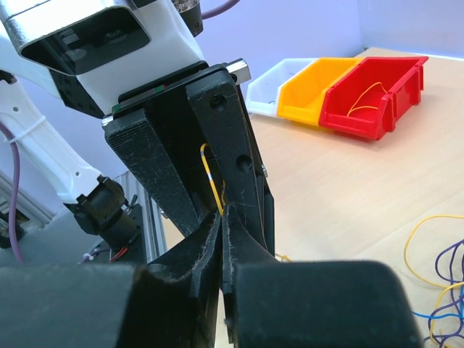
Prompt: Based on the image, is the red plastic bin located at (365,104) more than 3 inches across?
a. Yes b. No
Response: a. Yes

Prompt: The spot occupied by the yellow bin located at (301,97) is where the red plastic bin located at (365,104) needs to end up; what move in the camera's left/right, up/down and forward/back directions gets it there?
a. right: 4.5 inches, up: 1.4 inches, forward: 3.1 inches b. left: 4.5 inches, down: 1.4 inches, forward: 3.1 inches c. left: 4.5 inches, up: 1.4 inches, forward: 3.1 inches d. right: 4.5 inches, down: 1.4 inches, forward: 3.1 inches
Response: c. left: 4.5 inches, up: 1.4 inches, forward: 3.1 inches

